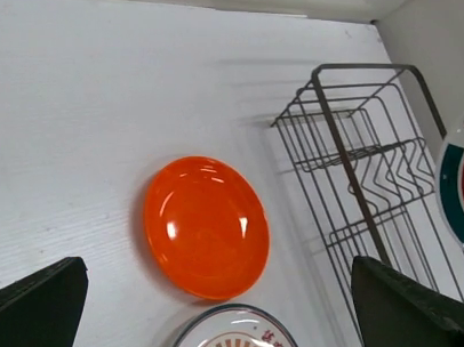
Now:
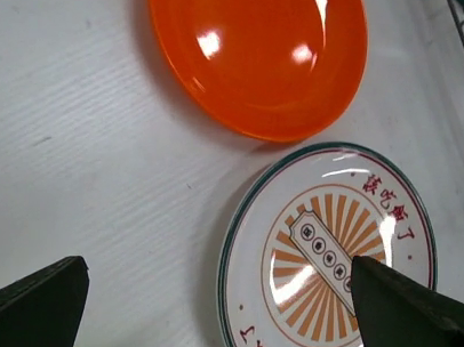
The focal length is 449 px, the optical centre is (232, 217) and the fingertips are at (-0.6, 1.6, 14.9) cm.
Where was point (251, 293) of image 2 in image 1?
out of view
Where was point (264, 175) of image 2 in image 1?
[197, 317]
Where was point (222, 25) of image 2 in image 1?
[183, 226]
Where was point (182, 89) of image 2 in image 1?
[154, 259]
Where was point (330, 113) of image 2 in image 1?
[243, 286]
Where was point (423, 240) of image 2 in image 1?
out of view
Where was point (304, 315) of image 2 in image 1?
out of view
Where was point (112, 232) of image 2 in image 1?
[96, 340]
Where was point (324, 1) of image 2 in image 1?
[245, 222]
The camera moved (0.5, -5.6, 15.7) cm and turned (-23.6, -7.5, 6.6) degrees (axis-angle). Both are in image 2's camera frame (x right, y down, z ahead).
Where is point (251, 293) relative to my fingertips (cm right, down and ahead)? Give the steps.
In image 1: out of view, so can't triangulate
Estimated depth ≈ 27.3 cm
Right of the camera = (x - centre x) · depth / focal length = (251 - 232) · 27.3 / 449 = 1.2 cm
Down from the camera = (y - centre y) · depth / focal length = (293 - 217) · 27.3 / 449 = 4.6 cm
From the fingertips = (right, down, depth) - fingertips = (1.2, 4.6, 27.3) - (-0.6, 1.6, 14.9) = (1.8, 3.0, 12.4) cm
Is that point where the fingertips would close? no
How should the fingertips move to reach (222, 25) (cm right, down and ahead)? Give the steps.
In image 1: (183, 226)
Lens distortion: small, but the parallax is too slight for a reliable depth
Estimated depth ≈ 25.8 cm
Right of the camera = (x - centre x) · depth / focal length = (222 - 232) · 25.8 / 449 = -0.6 cm
Down from the camera = (y - centre y) · depth / focal length = (25 - 217) · 25.8 / 449 = -11.0 cm
From the fingertips = (right, down, depth) - fingertips = (-0.6, -11.0, 25.8) - (-0.6, 1.6, 14.9) = (0.0, -12.6, 10.9) cm
Is that point where the fingertips would close? no
